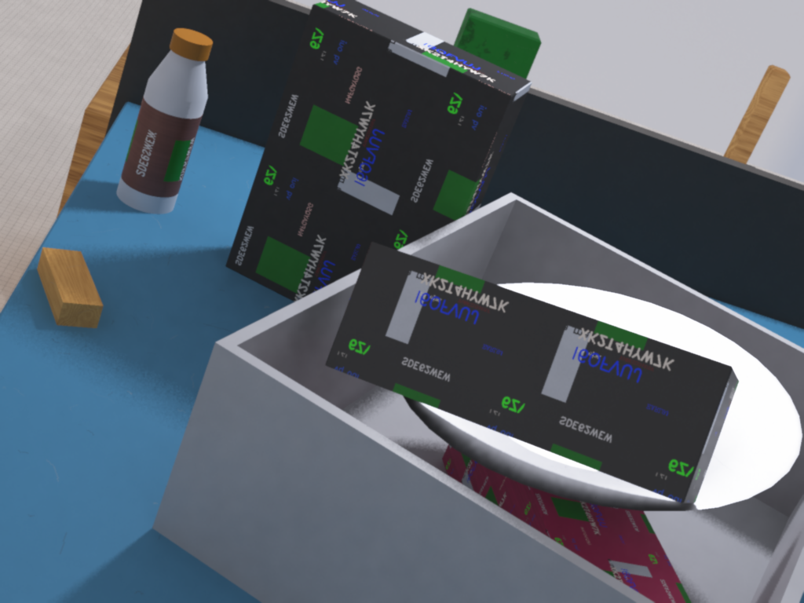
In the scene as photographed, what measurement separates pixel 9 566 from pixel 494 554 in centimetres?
23.5

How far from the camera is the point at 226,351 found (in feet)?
2.096

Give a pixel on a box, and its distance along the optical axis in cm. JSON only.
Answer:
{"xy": [370, 148], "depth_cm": 91.1}

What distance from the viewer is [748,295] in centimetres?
129.1

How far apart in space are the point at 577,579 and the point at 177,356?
0.359 metres

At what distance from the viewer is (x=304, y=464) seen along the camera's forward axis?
63.6 cm

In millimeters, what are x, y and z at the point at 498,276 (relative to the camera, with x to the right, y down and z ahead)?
(74, -19, 999)

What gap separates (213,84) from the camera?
1.192 meters

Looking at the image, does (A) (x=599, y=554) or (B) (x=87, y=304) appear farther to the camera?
(B) (x=87, y=304)

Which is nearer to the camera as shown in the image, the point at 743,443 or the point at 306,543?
the point at 306,543

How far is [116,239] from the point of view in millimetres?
959

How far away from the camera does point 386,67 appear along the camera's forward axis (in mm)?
888

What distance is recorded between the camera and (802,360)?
2.992ft

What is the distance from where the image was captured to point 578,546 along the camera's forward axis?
68.3 cm

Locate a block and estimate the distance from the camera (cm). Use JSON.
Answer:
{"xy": [69, 288], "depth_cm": 84.0}

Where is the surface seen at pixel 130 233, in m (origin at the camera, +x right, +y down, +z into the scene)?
(-0.204, -0.051, 0.974)

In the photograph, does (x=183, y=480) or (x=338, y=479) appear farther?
(x=183, y=480)

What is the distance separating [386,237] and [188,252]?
159 mm

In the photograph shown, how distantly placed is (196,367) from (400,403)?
143mm
